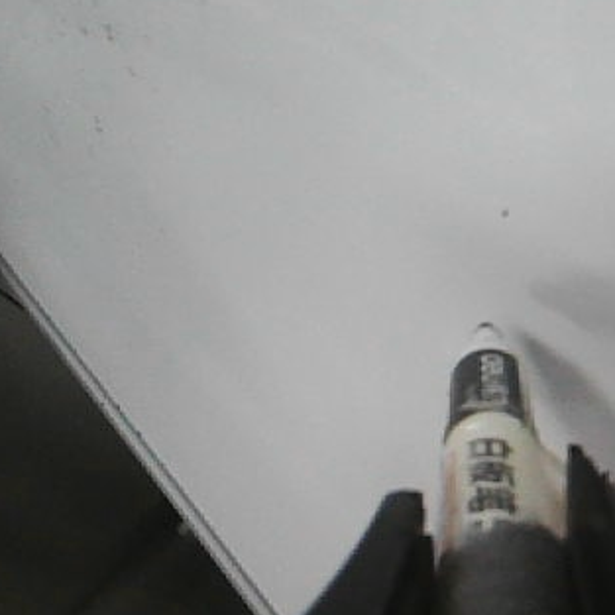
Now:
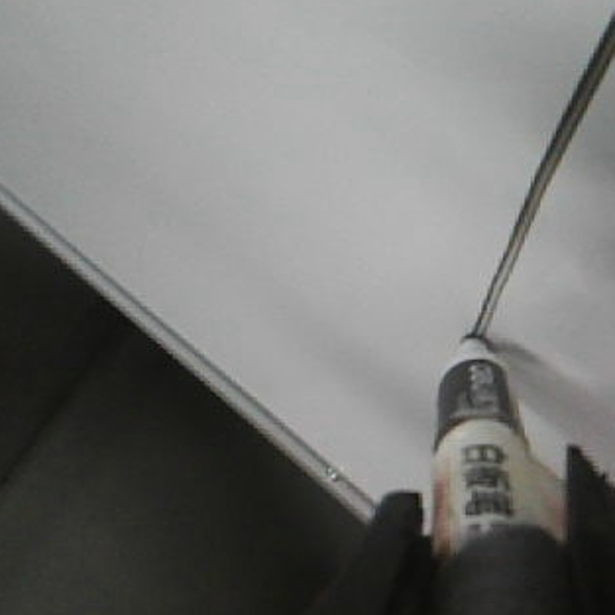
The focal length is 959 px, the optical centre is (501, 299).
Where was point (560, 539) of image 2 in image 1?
on the gripper
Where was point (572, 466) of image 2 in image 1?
on the gripper
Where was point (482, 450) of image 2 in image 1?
moved
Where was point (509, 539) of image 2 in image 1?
on the gripper
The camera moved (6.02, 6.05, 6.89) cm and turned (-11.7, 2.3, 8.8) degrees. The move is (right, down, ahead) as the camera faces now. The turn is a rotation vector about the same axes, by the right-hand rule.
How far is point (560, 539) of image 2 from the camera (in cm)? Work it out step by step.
Same point in image 1: it moves with the camera, so can't triangulate
Estimated depth ≈ 9.9 cm
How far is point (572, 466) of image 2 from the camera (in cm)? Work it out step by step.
Same point in image 1: it moves with the camera, so can't triangulate
Estimated depth ≈ 11.6 cm
